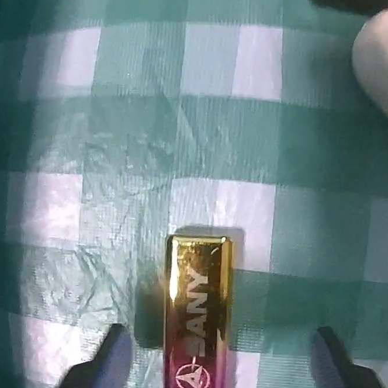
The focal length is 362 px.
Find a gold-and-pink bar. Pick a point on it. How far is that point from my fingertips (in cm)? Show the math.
Where the fingertips would meet: pixel (220, 342), depth ≈ 12.9 cm
Gold-and-pink bar: pixel (197, 334), depth ≈ 11.8 cm
Forward = object depth − fingertip depth = 11.8 − 12.9 = -1.1 cm
Right of the fingertips ≈ -0.8 cm
Down from the fingertips ≈ -0.6 cm
Straight-line distance = √(forward² + right² + down²) = √((-1.1)² + (-0.8)² + (-0.6)²) = 1.5 cm
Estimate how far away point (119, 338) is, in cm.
10.9
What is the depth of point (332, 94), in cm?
11.7
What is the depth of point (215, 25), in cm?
11.7
